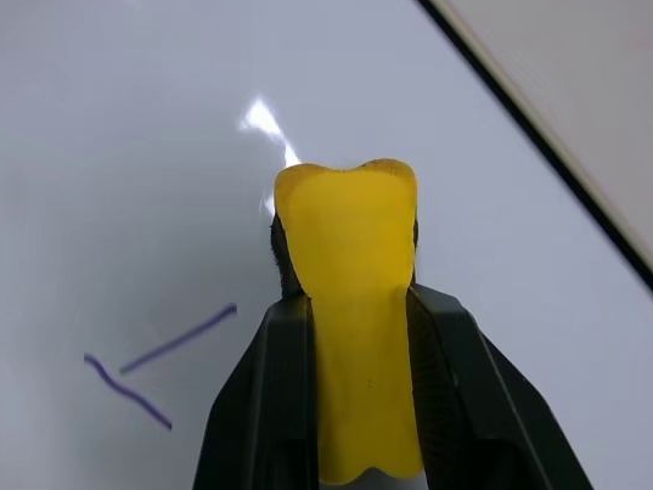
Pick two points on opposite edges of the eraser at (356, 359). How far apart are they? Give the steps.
Real span ~ 6.1 cm
Opposite edges: (345, 169), (364, 472)
Span in the image = sqrt((364 - 345)**2 + (472 - 169)**2) = 304 px
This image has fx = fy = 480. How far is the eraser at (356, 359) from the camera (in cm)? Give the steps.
Distance = focal length * real span / span in the image = 480 * 6.1 / 304 = 9.6 cm
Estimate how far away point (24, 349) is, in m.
0.137
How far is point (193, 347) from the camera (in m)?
0.136
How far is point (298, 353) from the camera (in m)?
0.074
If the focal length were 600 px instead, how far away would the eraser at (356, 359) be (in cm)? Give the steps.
Distance = focal length * real span / span in the image = 600 * 6.1 / 304 = 12.0 cm
